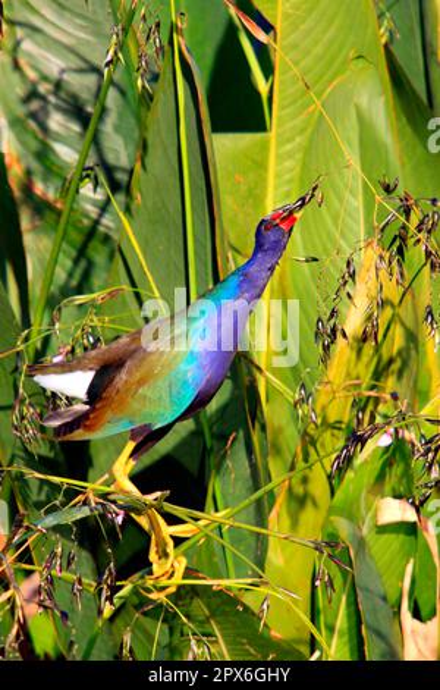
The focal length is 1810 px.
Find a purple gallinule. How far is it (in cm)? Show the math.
Location: (165, 366)
Edges: (59, 439), (317, 187)
Size in the image = sqrt((317 - 59)^2 + (439 - 187)^2) = 361 px
Actual size ≈ 29.0 cm
Depth = focal length * actual size / size in the image = 1810 * 29.0 / 361 = 145.4 cm
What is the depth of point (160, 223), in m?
1.55
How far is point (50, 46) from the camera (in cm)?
166.8
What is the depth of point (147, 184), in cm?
154.4
